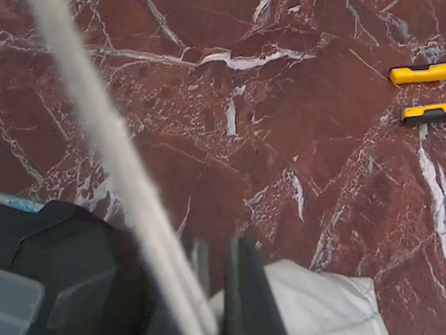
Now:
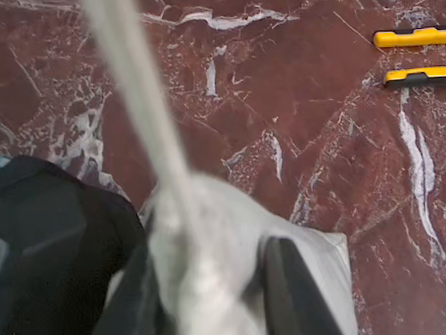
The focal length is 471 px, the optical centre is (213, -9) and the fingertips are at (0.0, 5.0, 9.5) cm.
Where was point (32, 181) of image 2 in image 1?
[65, 225]
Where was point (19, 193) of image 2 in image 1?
[53, 237]
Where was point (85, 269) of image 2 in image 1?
[119, 311]
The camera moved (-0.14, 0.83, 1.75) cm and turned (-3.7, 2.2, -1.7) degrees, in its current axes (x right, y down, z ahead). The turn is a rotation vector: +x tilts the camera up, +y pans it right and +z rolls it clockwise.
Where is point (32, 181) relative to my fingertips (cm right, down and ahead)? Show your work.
Same point in image 1: (65, 225)
Lens distortion: small
With the camera's turn undone = (65, 225) rotated by (3.7, -2.2, 1.7) degrees = (43, 186)
Shift in x = 43 - 32 = 11 px
Pixels from centre = 43 - 213 = -170 px
Depth = (focal length · move right - pixels from centre · move ahead) / shift = (471 · (-0.14) - (-170) · 1.75) / 11 = (-65.94 - (-297.5)) / 11 = 231.56 / 11 = 21.1 cm
Right of the camera ≈ -8.1 cm
Down from the camera ≈ 7.9 cm
From the fingertips = (right, down, depth) - fingertips = (-8.1, 7.9, 21.1) - (0.0, 5.0, 9.5) = (-8.1, 2.9, 11.6) cm
Would the fingertips close on that exact spot? no
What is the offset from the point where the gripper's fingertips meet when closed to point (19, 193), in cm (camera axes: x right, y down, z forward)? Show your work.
Same point in image 1: (53, 237)
Lens distortion: small
With the camera's turn undone = (53, 237) rotated by (3.7, -2.2, 1.7) degrees = (31, 198)
Shift in x = 31 - 19 = 12 px
Pixels from centre = 31 - 213 = -182 px
Depth = (focal length · move right - pixels from centre · move ahead) / shift = (471 · (-0.14) - (-182) · 1.75) / 12 = (-65.94 - (-318.5)) / 12 = 252.56 / 12 = 21.0 cm
Right of the camera ≈ -8.7 cm
Down from the camera ≈ 8.4 cm
From the fingertips = (right, down, depth) - fingertips = (-8.7, 8.4, 21.0) - (0.0, 5.0, 9.5) = (-8.7, 3.4, 11.5) cm
Would the fingertips close on that exact spot? no
